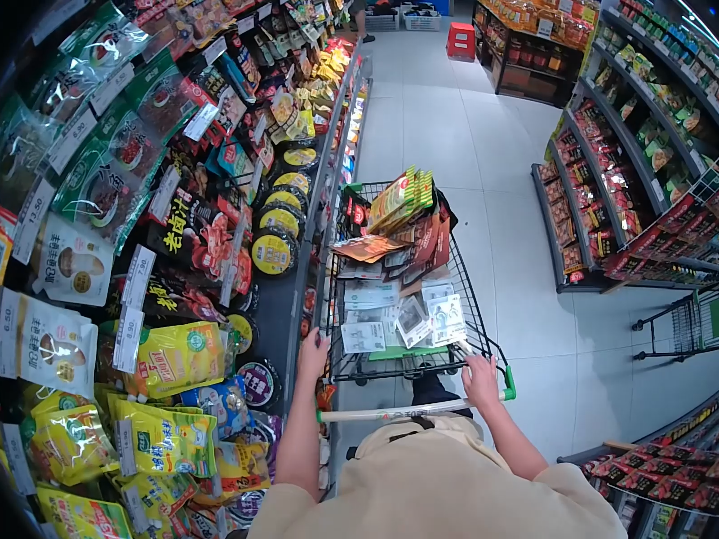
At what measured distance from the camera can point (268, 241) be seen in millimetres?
1033

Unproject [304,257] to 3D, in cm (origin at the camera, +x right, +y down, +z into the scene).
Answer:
(-22.5, -5.0, 110.9)

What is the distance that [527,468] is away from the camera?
1.141 feet

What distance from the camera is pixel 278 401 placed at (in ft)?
3.00

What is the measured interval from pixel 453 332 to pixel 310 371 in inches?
20.49

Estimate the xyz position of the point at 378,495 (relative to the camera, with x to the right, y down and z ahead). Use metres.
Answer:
(0.018, 0.278, 0.254)

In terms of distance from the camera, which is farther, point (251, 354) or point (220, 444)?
point (251, 354)

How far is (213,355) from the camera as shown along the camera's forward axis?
1.645ft

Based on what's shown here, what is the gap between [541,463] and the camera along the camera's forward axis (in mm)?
342

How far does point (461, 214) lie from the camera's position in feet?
6.18

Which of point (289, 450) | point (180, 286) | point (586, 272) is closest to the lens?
point (289, 450)

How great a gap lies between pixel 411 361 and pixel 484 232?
102.0 centimetres

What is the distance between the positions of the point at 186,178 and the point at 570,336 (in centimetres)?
219.3

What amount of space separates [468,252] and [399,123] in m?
1.37

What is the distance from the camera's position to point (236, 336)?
83.8 centimetres

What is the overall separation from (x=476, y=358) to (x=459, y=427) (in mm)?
184

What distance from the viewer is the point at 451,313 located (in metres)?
0.90

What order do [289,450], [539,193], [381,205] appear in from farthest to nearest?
[539,193]
[381,205]
[289,450]

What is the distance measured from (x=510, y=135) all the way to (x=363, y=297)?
222.1 centimetres

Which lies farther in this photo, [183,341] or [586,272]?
[586,272]

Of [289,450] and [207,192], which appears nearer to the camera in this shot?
[289,450]

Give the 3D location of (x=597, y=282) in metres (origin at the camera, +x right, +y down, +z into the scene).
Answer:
(1.686, 0.081, 1.418)

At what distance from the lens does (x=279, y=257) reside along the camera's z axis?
1.05 meters
